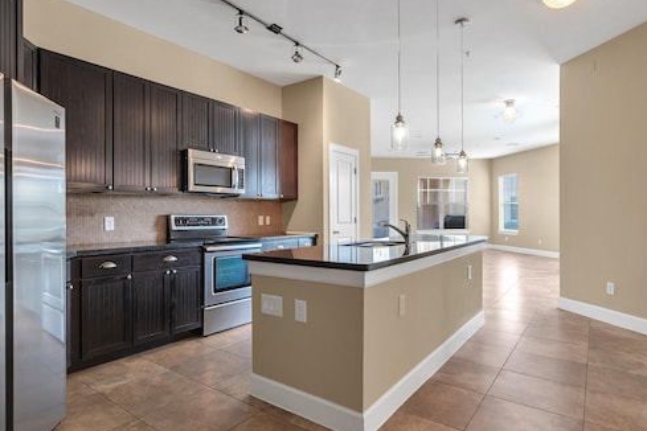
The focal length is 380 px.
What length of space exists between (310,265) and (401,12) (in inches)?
101

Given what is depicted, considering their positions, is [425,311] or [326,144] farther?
[326,144]

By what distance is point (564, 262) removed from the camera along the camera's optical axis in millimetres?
4612

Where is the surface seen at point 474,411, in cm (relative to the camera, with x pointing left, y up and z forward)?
(-87, -115, 227)

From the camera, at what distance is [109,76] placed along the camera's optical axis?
3.21 metres

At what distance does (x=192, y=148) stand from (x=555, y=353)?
3764 millimetres

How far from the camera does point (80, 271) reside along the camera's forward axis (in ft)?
8.96

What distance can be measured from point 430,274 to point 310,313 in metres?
1.01

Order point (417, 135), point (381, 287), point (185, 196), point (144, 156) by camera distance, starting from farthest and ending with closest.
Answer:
point (417, 135) → point (185, 196) → point (144, 156) → point (381, 287)

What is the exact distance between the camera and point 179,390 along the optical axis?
8.16 ft

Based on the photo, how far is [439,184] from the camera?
40.2 feet

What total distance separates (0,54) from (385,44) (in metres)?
3.30

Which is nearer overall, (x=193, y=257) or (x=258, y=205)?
(x=193, y=257)

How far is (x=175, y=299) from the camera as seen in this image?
11.0 feet

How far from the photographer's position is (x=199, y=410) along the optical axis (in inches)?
87.8

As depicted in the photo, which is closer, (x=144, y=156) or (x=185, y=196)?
(x=144, y=156)

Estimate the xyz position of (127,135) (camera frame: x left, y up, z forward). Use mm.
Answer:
(1738, 707, 3324)

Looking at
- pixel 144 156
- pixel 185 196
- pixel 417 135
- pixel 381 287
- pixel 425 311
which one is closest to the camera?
pixel 381 287

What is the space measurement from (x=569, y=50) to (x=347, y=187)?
291 centimetres

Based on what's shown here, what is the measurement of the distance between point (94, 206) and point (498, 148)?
9857 millimetres

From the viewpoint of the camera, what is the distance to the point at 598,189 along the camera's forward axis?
13.9 ft

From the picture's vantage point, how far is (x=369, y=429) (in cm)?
199

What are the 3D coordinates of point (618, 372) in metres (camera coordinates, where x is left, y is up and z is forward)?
(-2.13, -1.14, 2.88)
